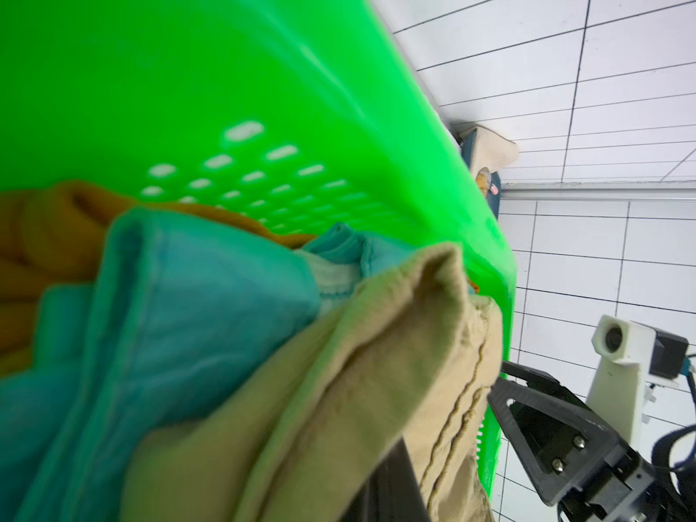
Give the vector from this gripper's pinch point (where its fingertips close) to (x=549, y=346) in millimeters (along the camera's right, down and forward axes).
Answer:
(450, 129, 540)

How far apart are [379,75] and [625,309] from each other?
767 millimetres

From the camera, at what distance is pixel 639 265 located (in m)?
0.557

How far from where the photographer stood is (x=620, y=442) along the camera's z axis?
0.570 feet

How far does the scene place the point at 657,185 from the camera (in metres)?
0.518

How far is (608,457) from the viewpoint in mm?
175

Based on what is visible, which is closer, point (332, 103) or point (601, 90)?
point (332, 103)

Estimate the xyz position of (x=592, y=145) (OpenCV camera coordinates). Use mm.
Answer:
(376, -166, 428)

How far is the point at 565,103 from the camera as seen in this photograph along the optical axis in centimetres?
33.9

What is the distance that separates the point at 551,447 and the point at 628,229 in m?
0.600

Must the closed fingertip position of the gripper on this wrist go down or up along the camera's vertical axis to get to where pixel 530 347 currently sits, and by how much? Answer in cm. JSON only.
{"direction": "down", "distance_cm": 13.7}

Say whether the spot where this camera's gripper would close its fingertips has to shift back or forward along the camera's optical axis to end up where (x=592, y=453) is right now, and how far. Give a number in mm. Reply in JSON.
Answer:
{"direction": "forward", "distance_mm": 83}

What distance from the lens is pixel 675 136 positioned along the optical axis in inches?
14.42

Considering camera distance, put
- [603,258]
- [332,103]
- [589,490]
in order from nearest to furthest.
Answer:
[332,103] < [589,490] < [603,258]

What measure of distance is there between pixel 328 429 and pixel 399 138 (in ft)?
0.233

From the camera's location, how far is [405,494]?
6.1cm

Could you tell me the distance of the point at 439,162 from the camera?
96 mm

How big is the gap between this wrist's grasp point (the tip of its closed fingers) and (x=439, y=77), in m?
0.363

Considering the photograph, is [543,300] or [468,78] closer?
[468,78]

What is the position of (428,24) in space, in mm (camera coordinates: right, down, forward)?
(75, -206, 267)

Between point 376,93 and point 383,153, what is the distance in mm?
14

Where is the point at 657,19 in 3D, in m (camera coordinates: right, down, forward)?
(0.248, -0.182, 0.219)

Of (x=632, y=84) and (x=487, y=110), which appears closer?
(x=632, y=84)

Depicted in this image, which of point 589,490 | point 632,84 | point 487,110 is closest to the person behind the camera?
point 589,490

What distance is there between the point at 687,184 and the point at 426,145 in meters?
0.730

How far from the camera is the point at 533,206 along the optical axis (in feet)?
2.146

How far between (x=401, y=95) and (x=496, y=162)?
1.672ft
